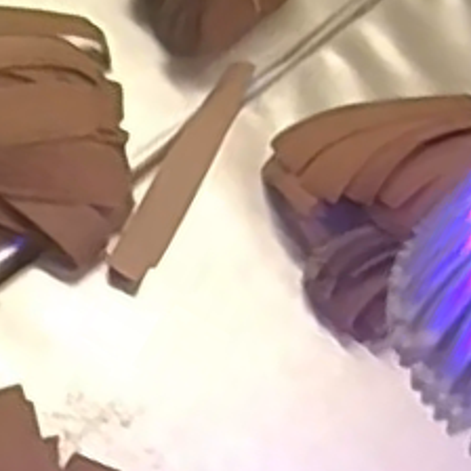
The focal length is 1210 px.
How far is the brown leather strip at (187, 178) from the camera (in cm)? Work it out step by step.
Opposite edges: (244, 62), (116, 289)
Physical span ≈ 11.1 cm
Apparent span = √((244 - 116)² + (289 - 62)²) = 261 px
Depth = focal length × physical span / apparent span = 1210 × 11.1 / 261 = 51.5 cm
